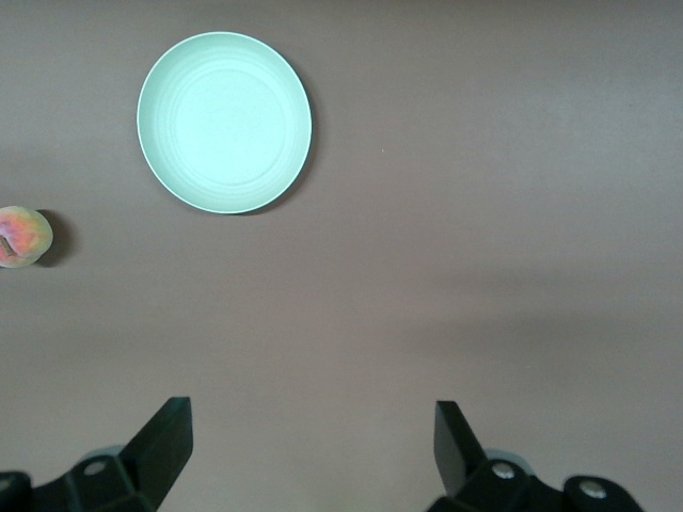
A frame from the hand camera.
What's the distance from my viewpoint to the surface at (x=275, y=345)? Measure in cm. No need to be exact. Approx. 61 centimeters.
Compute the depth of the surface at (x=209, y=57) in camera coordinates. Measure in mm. Approx. 528 millimeters.
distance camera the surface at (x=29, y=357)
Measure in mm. Approx. 619 millimeters.
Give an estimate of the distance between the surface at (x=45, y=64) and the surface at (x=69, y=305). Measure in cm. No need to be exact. Approx. 33 centimeters.
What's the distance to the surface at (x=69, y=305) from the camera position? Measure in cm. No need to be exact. Approx. 60 centimeters.
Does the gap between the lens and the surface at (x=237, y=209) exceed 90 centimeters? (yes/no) No.
